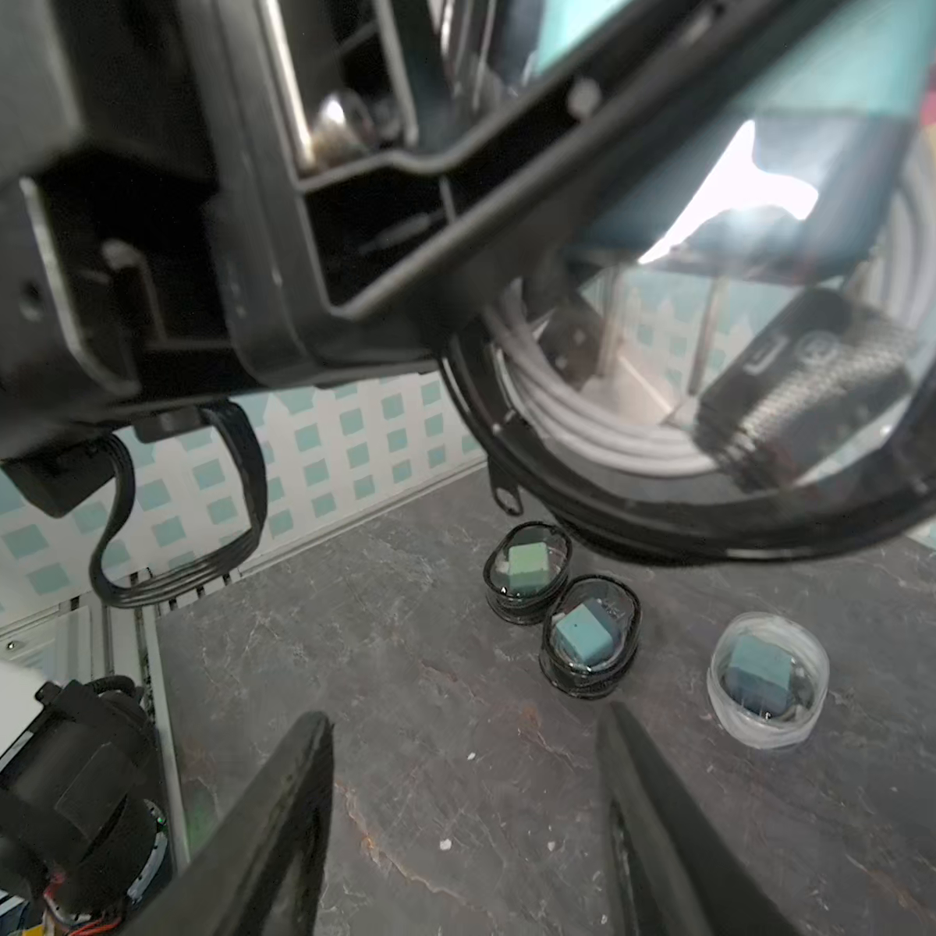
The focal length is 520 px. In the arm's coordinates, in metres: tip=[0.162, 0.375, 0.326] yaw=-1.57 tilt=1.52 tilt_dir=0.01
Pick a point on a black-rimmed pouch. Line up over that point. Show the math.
Black-rimmed pouch: pixel (527, 572)
Where the gripper would land: (458, 752)
Gap right in the picture ≈ 0.045 m
Gap up in the picture ≈ 0.341 m
Picture right, in the arm's axes = (cos(yaw), sin(yaw)) = (cos(-1.57), sin(-1.57)) = (0.001, -1.000)
Picture up, in the arm's axes = (-sin(yaw), cos(yaw)) = (1.000, 0.001)
Move = gap right * picture right + gap up * picture up = 0.045 * (0.001, -1.000) + 0.341 * (1.000, 0.001) = (0.341, -0.045) m
New position = tip + move = (0.162, 0.375) + (0.341, -0.045) = (0.503, 0.330) m
Distance to move = sqrt(0.341^2 + (-0.045)^2) = 0.344 m
Lined up already (within 0.02 m)? 0.344 >= 0.02, so no
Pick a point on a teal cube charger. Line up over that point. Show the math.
Teal cube charger: pixel (578, 632)
Where the gripper would land: (458, 752)
Gap right in the picture ≈ 0.082 m
Gap up in the picture ≈ 0.273 m
Picture right, in the arm's axes = (cos(yaw), sin(yaw)) = (cos(-1.57), sin(-1.57)) = (0.001, -1.000)
Picture up, in the arm's axes = (-sin(yaw), cos(yaw)) = (1.000, 0.001)
Move = gap right * picture right + gap up * picture up = 0.082 * (0.001, -1.000) + 0.273 * (1.000, 0.001) = (0.273, -0.082) m
New position = tip + move = (0.162, 0.375) + (0.273, -0.082) = (0.435, 0.293) m
Distance to move = sqrt(0.273^2 + (-0.082)^2) = 0.285 m
Lined up already (within 0.02 m)? 0.285 >= 0.02, so no
